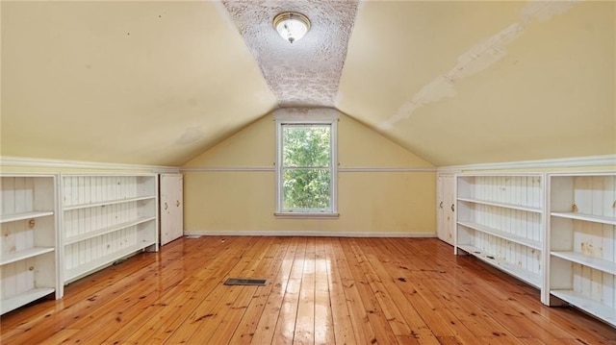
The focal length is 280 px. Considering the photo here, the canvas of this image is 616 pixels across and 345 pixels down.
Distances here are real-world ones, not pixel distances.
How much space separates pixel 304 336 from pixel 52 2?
93.2 inches

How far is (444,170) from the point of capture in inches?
187

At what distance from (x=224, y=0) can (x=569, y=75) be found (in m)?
2.07

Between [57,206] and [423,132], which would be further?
[423,132]

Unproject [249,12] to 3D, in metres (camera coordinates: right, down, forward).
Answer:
(-0.41, -1.14, 2.00)

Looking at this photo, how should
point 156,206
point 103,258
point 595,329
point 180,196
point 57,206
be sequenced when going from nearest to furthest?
point 595,329 < point 57,206 < point 103,258 < point 156,206 < point 180,196

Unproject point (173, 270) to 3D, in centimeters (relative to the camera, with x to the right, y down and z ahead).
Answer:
(-158, 116, 332)

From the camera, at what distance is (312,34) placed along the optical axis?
229 cm

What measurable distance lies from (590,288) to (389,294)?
157 cm

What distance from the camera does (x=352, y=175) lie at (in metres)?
5.08

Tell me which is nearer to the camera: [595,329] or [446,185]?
[595,329]

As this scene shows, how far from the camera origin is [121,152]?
3.27m

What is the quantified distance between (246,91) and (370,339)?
293 centimetres

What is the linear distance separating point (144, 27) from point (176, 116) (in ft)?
4.91

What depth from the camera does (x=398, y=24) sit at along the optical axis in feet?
6.04

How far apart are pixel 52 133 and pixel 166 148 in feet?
5.54

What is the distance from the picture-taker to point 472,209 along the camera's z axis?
3914mm

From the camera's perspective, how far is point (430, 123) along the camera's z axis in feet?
10.5

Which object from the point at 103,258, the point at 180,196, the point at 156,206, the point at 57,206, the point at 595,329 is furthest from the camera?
the point at 180,196

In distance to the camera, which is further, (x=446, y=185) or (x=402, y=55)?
(x=446, y=185)

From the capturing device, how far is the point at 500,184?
3.36 metres

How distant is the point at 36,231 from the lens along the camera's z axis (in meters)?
2.53

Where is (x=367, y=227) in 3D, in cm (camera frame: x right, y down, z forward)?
(106, 98, 504)
